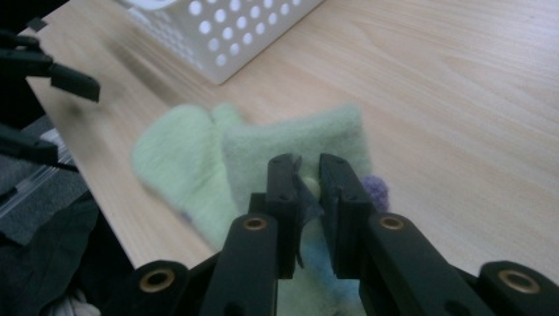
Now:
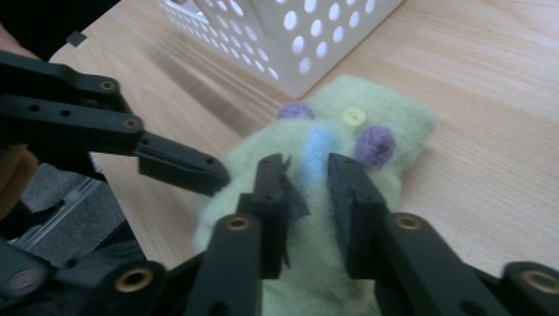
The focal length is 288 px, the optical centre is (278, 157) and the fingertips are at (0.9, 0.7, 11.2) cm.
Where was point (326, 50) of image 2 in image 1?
[238, 50]
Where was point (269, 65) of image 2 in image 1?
[195, 58]
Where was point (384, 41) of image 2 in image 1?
[285, 45]
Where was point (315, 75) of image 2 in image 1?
[232, 68]
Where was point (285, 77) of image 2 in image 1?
[207, 68]
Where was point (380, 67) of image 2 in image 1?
[279, 65]
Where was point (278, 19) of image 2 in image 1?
[195, 25]
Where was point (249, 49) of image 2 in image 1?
[180, 45]
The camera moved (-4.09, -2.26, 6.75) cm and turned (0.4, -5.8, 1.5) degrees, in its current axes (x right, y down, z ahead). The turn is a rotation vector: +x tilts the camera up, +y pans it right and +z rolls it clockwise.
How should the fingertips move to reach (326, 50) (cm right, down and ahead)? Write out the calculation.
Same point in image 1: (238, 50)
Lens distortion: small
Corrected for the turn = (238, 50) rotated by (-0.4, 5.8, -1.5) degrees = (265, 54)
Shift in x = 265 - 326 = -61 px
Pixels from centre = 265 - 278 = -13 px
Depth = (focal length × move right - pixels from centre × move ahead) / shift = (288 × (-4.09) - (-13) × 6.75) / (-61) = (-1177.92 - (-87.75)) / (-61) = -1090.17 / (-61) = 17.9 cm
Right of the camera = (x - centre x) × depth / focal length = (326 - 278) × 17.9 / 288 = 3.0 cm
Down from the camera = (y - centre y) × depth / focal length = (50 - 157) × 17.9 / 288 = -6.7 cm
From the fingertips = (right, down, depth) - fingertips = (3.0, -6.7, 17.9) - (0.9, 0.7, 11.2) = (2.1, -7.4, 6.7) cm
Between the fingers? no
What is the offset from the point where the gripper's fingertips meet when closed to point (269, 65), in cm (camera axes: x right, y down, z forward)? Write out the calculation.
Same point in image 1: (195, 58)
Lens distortion: small
Corrected for the turn = (195, 58) rotated by (-0.4, 5.8, -1.5) degrees = (223, 64)
Shift in x = 223 - 269 = -46 px
Pixels from centre = 223 - 278 = -55 px
Depth = (focal length × move right - pixels from centre × move ahead) / shift = (288 × (-4.09) - (-55) × 6.75) / (-46) = (-1177.92 - (-371.25)) / (-46) = -806.67 / (-46) = 17.5 cm
Right of the camera = (x - centre x) × depth / focal length = (269 - 278) × 17.5 / 288 = -0.5 cm
Down from the camera = (y - centre y) × depth / focal length = (65 - 157) × 17.5 / 288 = -5.6 cm
From the fingertips = (right, down, depth) - fingertips = (-0.5, -5.6, 17.5) - (0.9, 0.7, 11.2) = (-1.4, -6.3, 6.3) cm
Between the fingers? no
